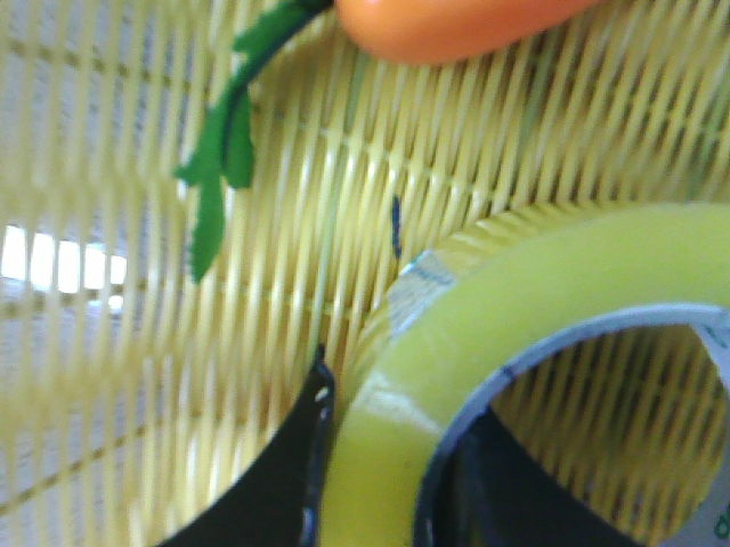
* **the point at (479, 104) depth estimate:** 5.5 in
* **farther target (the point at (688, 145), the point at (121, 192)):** The point at (688, 145)
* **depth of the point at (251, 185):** 5.5 in
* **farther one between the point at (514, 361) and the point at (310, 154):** The point at (310, 154)
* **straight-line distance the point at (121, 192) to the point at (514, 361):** 3.6 in
